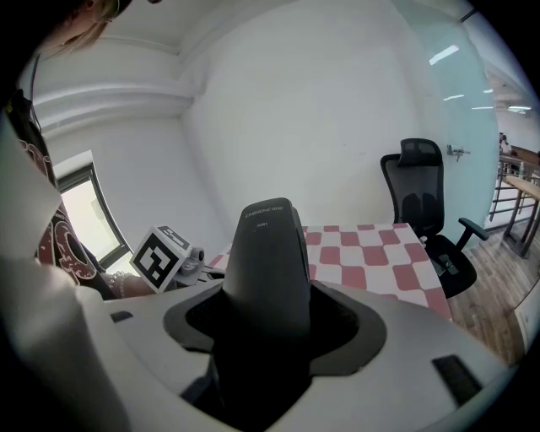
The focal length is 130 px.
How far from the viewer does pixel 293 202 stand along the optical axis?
114.3 cm

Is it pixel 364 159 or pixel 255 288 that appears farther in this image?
pixel 364 159

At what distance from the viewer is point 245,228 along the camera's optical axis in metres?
0.108

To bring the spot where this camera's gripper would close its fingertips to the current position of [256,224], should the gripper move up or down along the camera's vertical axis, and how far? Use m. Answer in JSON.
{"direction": "up", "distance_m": 0.046}

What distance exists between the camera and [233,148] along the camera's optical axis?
43.22 inches

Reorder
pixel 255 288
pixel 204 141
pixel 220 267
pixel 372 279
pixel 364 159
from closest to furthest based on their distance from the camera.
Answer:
pixel 255 288
pixel 372 279
pixel 220 267
pixel 364 159
pixel 204 141

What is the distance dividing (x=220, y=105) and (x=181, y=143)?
2.187 ft

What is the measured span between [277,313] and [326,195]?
3.491ft

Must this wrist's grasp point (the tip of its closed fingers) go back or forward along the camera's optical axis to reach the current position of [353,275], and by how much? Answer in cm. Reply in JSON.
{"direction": "forward", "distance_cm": 18.5}

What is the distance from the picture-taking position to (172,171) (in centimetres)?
111.7

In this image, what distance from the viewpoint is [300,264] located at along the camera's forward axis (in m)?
0.084

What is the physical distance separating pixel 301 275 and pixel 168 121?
1866 millimetres

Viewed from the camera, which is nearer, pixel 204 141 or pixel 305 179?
pixel 305 179

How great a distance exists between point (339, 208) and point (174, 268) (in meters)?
1.129

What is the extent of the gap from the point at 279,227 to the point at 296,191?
103.5cm

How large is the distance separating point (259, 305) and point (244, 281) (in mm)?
19

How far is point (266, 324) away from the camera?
6.4 cm

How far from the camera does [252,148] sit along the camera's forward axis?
3.404 feet

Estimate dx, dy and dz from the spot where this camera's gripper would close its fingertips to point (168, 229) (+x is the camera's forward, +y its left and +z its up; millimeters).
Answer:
(60, 153, 32)

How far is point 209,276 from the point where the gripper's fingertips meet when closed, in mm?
126

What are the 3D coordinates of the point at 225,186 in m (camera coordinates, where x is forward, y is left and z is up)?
(1.358, 0.508, 0.332)

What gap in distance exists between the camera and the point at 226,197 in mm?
1434

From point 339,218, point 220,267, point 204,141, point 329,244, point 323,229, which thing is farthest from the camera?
point 204,141

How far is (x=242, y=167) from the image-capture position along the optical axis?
1.166 metres

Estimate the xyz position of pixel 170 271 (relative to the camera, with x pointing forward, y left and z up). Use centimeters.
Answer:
(12.5, 12.2, -6.7)

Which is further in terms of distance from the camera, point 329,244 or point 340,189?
point 340,189

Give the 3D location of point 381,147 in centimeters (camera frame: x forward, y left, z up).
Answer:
(66.6, -78.3, 49.2)
